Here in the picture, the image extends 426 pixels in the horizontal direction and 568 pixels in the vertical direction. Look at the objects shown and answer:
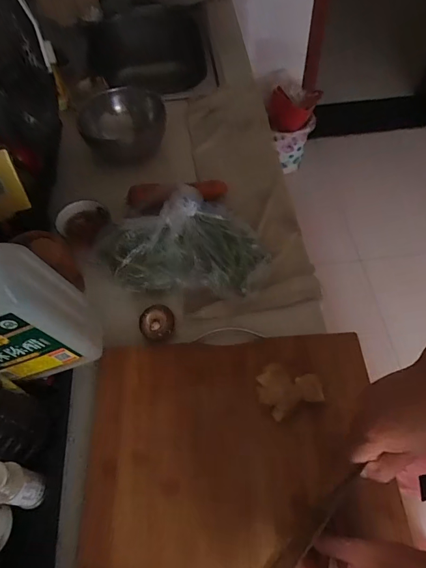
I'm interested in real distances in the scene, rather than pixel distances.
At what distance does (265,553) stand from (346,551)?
8.9 cm

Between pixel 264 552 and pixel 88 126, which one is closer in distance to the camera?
pixel 264 552

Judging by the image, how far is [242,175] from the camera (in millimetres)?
927

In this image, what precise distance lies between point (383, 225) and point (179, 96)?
1212 millimetres

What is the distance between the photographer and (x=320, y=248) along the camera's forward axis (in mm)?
1703

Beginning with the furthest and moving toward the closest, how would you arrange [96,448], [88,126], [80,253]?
[88,126]
[80,253]
[96,448]

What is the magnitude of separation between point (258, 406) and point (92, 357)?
8.69 inches

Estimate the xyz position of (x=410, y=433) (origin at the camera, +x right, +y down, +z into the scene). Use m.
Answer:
(0.186, 0.141, 0.366)

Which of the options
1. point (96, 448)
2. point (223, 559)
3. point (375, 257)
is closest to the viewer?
point (223, 559)

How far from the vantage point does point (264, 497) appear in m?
0.451

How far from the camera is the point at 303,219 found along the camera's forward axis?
1.696 metres

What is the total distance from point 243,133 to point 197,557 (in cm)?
83.9

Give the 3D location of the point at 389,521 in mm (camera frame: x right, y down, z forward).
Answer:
(205, 276, 453)

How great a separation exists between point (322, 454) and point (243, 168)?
2.202 ft

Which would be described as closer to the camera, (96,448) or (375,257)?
(96,448)

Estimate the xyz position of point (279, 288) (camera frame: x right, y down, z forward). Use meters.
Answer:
(0.104, 0.008, 0.610)

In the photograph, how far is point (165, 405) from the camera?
1.651 feet

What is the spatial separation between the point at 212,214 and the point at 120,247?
0.151m

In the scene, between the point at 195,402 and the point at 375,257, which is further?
the point at 375,257

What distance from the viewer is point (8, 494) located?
39.2 centimetres

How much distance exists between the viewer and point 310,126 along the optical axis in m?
1.927

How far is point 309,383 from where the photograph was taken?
19.56 inches

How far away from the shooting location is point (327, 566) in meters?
0.402
